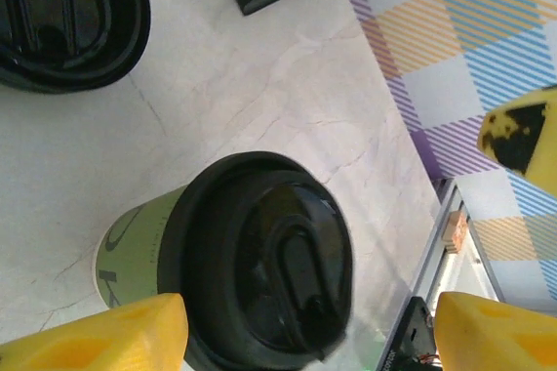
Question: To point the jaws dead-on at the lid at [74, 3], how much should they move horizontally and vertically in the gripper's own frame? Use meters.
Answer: 0.117 to the left and 0.063 up

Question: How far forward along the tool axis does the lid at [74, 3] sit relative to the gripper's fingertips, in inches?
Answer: 5.5

